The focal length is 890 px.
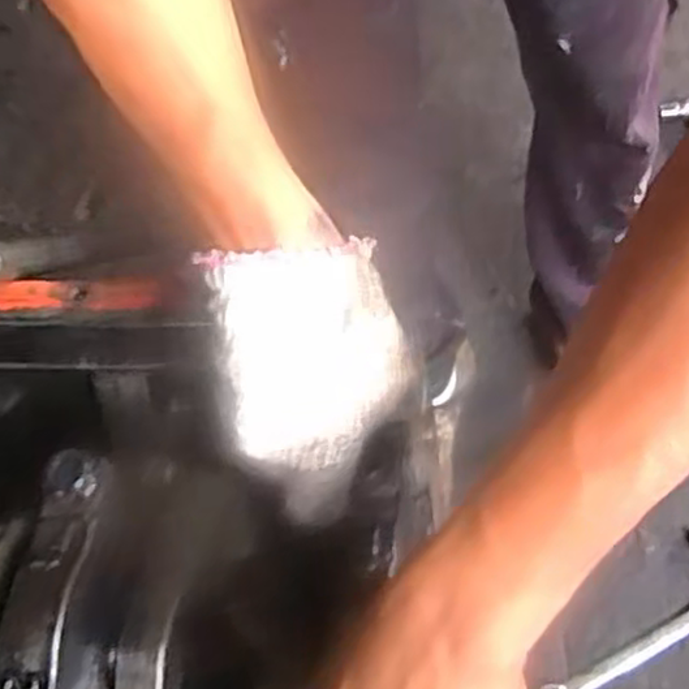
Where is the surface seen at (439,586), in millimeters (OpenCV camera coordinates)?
(35, 85, 317)

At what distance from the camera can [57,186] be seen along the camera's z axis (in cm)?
134.2

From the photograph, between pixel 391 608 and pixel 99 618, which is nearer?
pixel 391 608

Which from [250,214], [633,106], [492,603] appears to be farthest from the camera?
[633,106]

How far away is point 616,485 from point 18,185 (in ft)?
4.014

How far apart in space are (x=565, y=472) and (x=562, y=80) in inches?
17.66

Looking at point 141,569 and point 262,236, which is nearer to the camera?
point 262,236

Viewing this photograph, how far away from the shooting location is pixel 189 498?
0.566 meters

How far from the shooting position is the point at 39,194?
4.407 feet

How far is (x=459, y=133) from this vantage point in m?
1.336

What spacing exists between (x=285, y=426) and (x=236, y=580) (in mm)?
209

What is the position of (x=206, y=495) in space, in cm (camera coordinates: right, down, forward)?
(-8.1, 9.2, 57.3)

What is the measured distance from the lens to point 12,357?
53.9cm

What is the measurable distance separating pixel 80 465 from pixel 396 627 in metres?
0.238

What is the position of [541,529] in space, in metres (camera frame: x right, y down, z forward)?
(0.067, 0.062, 0.294)

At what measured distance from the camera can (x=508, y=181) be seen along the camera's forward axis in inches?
49.36

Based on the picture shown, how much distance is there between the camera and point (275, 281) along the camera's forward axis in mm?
378

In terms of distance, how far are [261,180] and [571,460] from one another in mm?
175

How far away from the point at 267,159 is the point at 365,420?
0.386 ft

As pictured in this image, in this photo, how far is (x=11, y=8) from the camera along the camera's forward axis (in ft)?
4.808

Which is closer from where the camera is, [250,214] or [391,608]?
[391,608]

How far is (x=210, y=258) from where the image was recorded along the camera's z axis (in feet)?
1.274

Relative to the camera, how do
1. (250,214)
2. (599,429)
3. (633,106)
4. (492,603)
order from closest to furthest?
(599,429) < (492,603) < (250,214) < (633,106)
